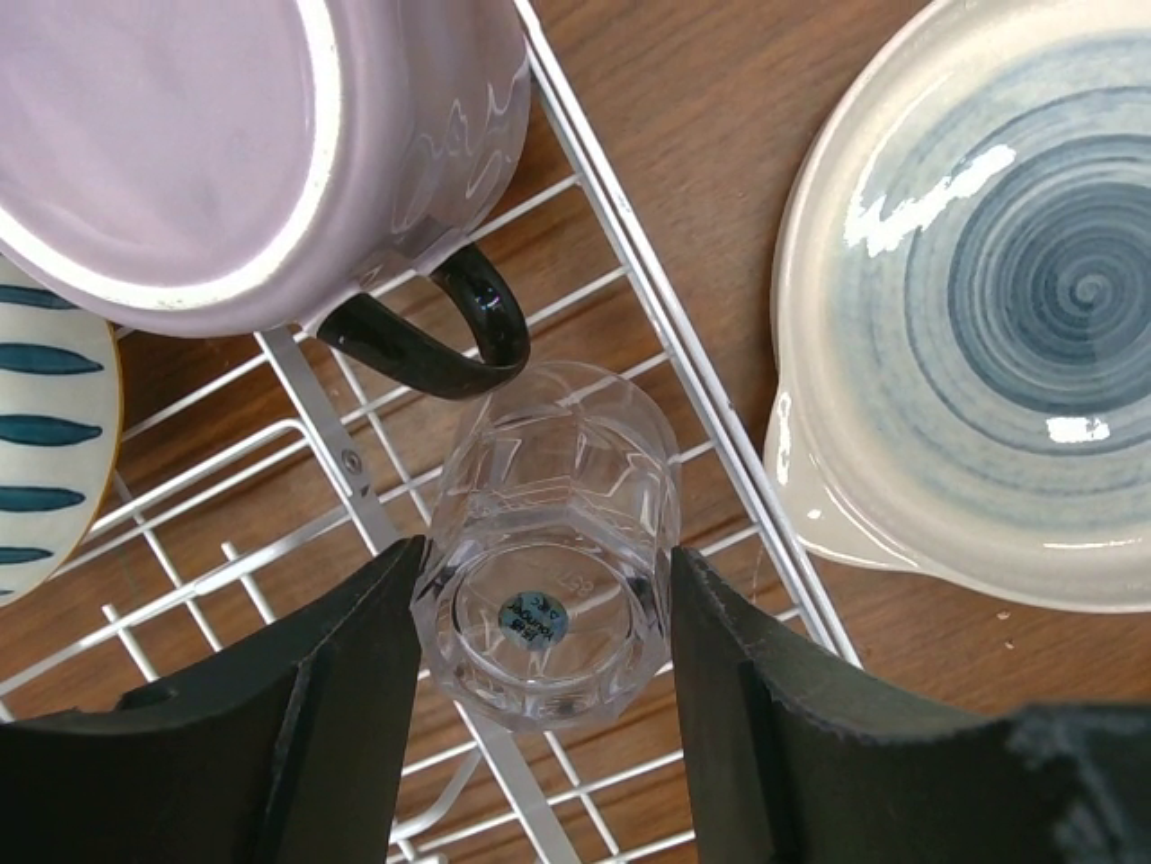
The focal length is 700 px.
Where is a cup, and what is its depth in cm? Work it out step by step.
Pixel: (542, 602)
Opposite edges: (431, 536), (667, 557)
Span in the image = √((667 - 431)² + (557 - 536)²) = 237 px
Actual span ≈ 4.4 cm
Distance from the camera = focal length · actual span / span in the image = 700 · 4.4 / 237 = 13.0 cm
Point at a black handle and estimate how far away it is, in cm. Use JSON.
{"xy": [362, 328], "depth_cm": 12.4}
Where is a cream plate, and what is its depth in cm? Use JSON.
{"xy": [961, 431], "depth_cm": 21.5}
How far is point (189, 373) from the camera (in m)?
0.248
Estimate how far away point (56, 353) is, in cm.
17.2
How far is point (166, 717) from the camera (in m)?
0.060
